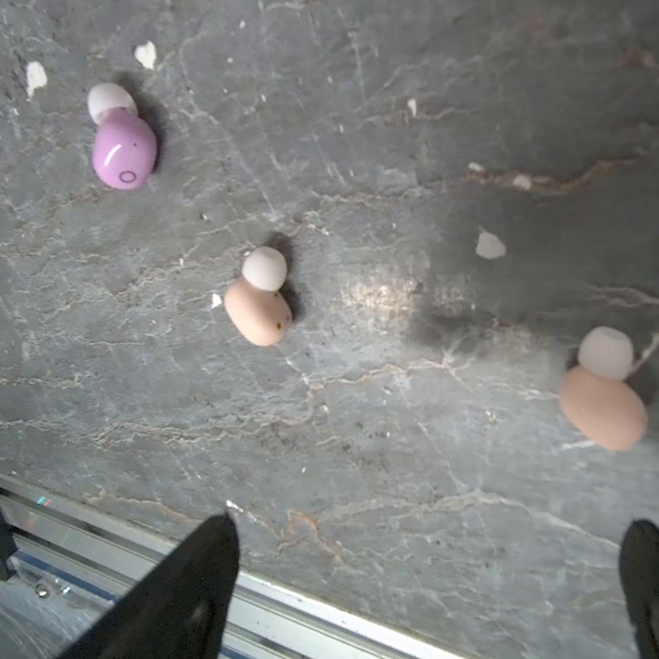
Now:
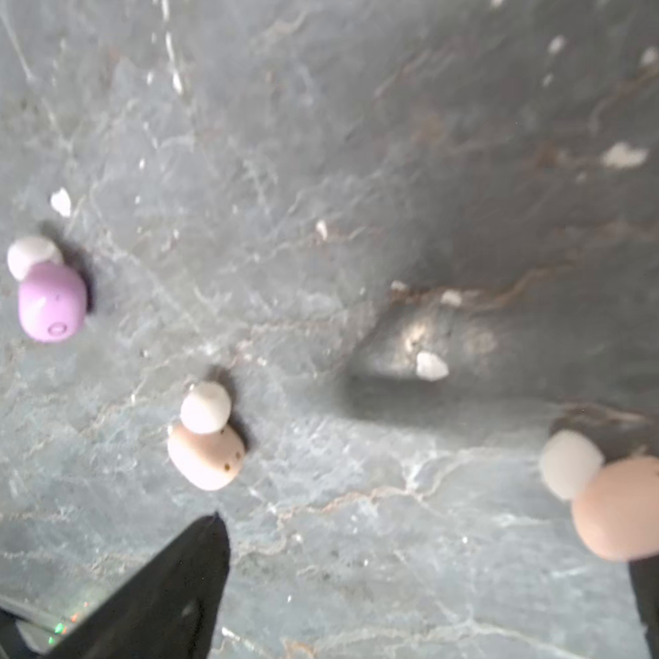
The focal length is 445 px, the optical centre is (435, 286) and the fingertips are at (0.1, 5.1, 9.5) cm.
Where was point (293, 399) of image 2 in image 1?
[349, 271]
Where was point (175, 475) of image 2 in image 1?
[210, 343]
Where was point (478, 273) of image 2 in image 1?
[551, 161]
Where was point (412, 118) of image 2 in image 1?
[520, 9]
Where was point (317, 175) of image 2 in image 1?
[418, 54]
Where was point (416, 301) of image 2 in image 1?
[489, 182]
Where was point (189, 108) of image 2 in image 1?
out of view
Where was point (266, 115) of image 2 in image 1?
out of view
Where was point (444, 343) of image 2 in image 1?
[507, 225]
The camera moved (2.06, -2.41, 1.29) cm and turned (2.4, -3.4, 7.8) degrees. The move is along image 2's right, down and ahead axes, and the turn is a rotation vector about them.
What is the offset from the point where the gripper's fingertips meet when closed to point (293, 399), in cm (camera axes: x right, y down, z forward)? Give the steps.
Match in image 1: (349, 271)
Lens distortion: small
With the camera's turn undone = (349, 271) rotated by (-2.4, 3.4, -7.8) degrees = (376, 300)
Shift in y = 300 - 399 = -99 px
Pixels from centre = 300 - 286 = 14 px
Depth = (focal length * move down - pixels from centre * move ahead) / shift = (445 * (-2.41) - 14 * 1.29) / (-99) = (-1072.45 - 18.06) / (-99) = -1090.51 / (-99) = 11.0 cm
Right of the camera ~ -3.5 cm
Down from the camera ~ 2.6 cm
From the fingertips = (right, down, depth) - fingertips = (-3.5, 2.6, 11.0) - (0.1, 5.1, 9.5) = (-3.6, -2.5, 1.5) cm
Between the fingers? no
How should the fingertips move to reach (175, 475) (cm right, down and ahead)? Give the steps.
Match in image 1: (210, 343)
Lens distortion: small, but non-square pixels can throw off triangulation
Estimated depth ~ 15.1 cm
Right of the camera ~ -8.8 cm
Down from the camera ~ 6.0 cm
From the fingertips = (right, down, depth) - fingertips = (-8.8, 6.0, 15.1) - (0.1, 5.1, 9.5) = (-8.9, 0.9, 5.6) cm
Between the fingers? no
